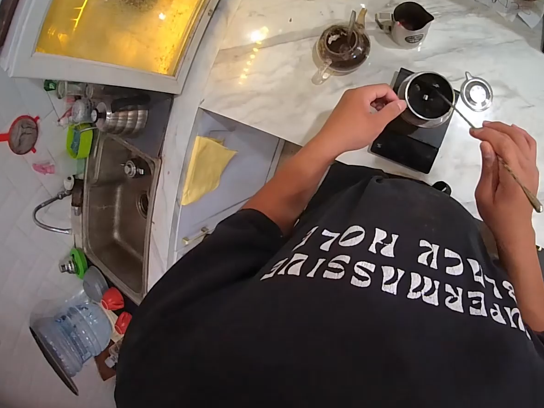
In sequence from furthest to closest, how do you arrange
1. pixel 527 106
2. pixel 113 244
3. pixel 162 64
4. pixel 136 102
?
pixel 113 244 > pixel 136 102 > pixel 162 64 > pixel 527 106

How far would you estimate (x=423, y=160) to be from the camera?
1.606 feet

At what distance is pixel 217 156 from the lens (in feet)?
2.628

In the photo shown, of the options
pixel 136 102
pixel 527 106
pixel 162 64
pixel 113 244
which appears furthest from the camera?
pixel 113 244

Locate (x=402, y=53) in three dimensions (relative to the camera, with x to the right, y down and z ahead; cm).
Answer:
(25.3, -31.3, 47.7)

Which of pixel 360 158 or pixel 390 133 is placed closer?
pixel 390 133

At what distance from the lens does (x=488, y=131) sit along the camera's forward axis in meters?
0.221

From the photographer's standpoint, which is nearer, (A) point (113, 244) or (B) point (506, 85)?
(B) point (506, 85)

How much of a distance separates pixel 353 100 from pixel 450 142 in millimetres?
272

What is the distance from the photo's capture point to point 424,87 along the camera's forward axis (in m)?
0.364

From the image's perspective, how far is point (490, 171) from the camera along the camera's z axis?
0.729 feet

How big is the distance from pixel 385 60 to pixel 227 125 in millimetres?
501

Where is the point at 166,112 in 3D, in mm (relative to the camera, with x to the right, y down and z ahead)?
(-290, -228, 686)

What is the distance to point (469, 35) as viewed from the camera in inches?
15.98

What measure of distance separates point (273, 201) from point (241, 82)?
361 mm

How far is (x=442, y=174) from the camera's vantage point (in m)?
0.490

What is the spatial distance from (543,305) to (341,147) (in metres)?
0.364

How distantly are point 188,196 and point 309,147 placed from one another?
50.4cm

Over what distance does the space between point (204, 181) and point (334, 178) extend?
15.55 inches

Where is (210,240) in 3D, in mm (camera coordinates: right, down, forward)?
(-79, 46, 352)

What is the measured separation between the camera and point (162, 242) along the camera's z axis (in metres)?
0.809

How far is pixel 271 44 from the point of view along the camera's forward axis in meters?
0.571
